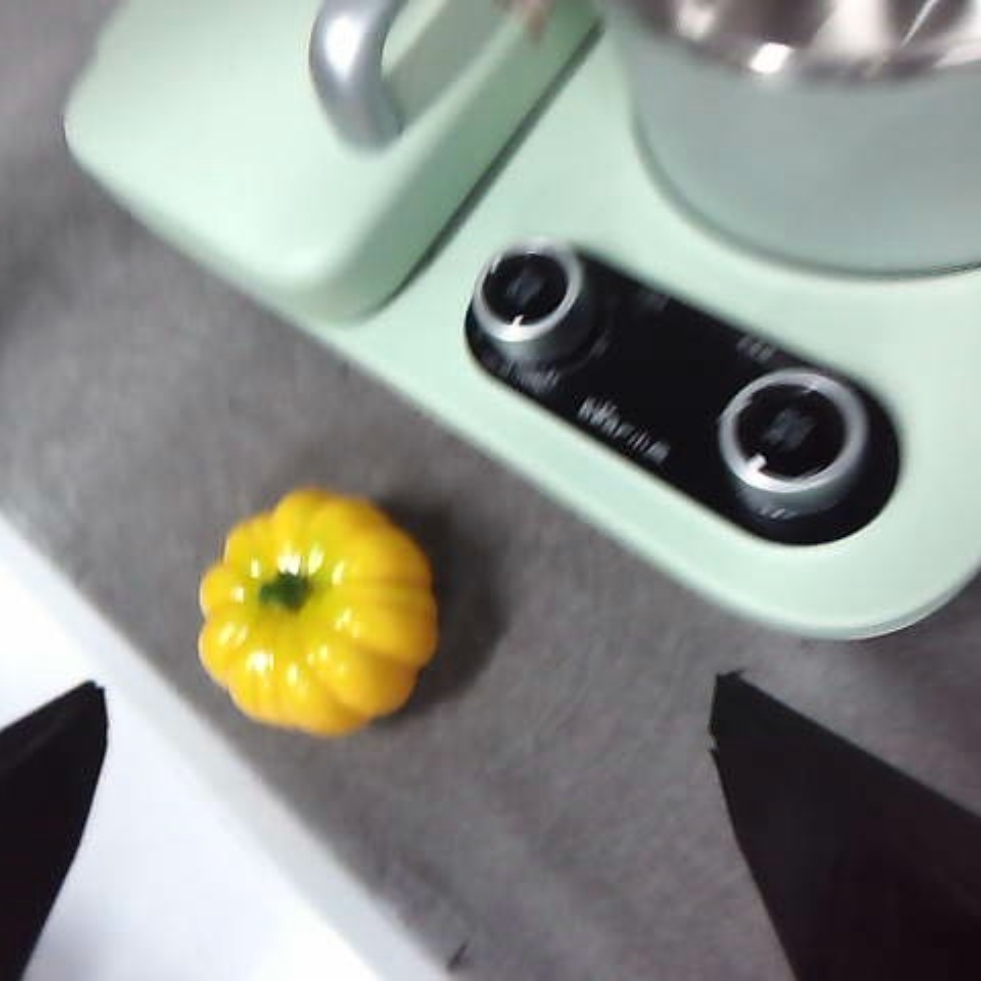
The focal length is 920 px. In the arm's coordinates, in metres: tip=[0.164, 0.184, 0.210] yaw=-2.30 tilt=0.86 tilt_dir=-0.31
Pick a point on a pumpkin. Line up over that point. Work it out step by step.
Pumpkin: at (315, 610)
Where the gripper would land: (671, 801)
Offset right in the image ≈ -0.095 m
Offset up in the image ≈ 0.056 m
Image right, in the arm's axes = (cos(yaw), sin(yaw)) = (cos(-2.30), sin(-2.30)) = (-0.666, -0.746)
Image up, in the arm's axes = (-sin(yaw), cos(yaw)) = (0.746, -0.666)
Move = offset right × image right + offset up × image up = -0.095 × (-0.666, -0.746) + 0.056 × (0.746, -0.666) = (0.105, 0.034) m
Goal = tip + move = (0.164, 0.184) + (0.105, 0.034) = (0.269, 0.218) m
Distance to move = √(0.105² + 0.034²) = 0.110 m
Lined up already (within 0.02 m)? 0.110 ≥ 0.02, so no
